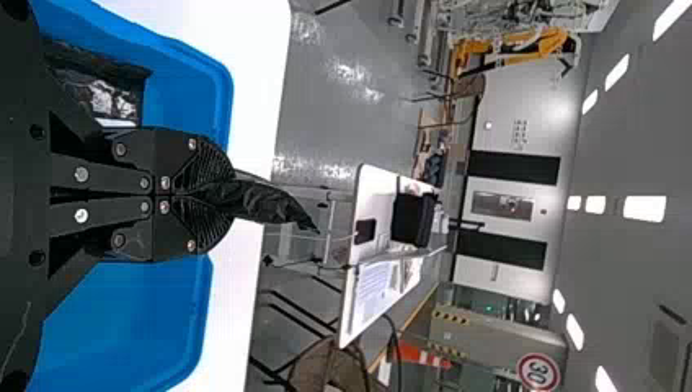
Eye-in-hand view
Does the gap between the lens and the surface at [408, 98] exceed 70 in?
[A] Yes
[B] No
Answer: [A] Yes
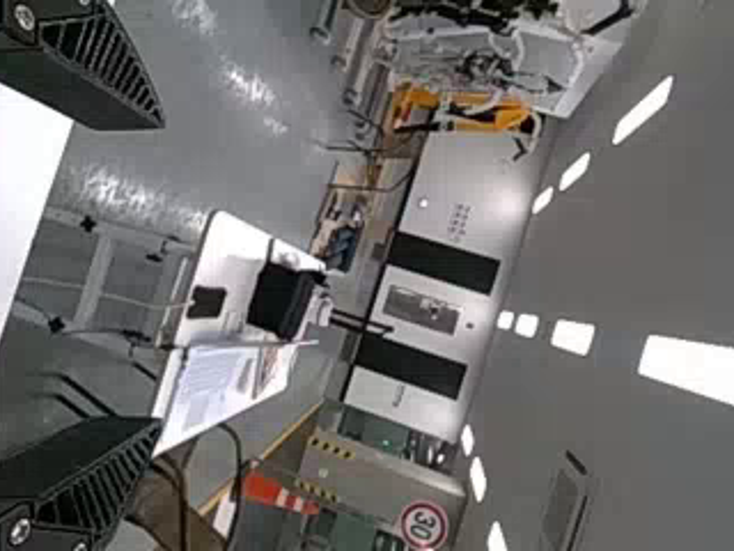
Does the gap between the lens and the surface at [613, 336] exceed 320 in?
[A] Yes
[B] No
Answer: [B] No
